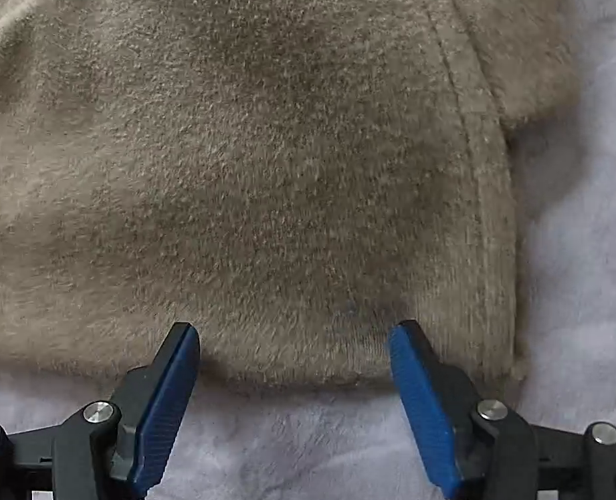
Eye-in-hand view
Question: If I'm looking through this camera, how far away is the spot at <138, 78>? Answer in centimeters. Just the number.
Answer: 12.6

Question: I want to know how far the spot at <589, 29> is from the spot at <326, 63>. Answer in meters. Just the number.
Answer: 0.092

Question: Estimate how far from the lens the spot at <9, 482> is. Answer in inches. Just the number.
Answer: 2.3

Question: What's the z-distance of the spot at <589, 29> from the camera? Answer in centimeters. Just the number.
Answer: 10.0

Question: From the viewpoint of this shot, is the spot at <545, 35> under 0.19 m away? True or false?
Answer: true

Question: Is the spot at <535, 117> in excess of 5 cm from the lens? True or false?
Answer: true

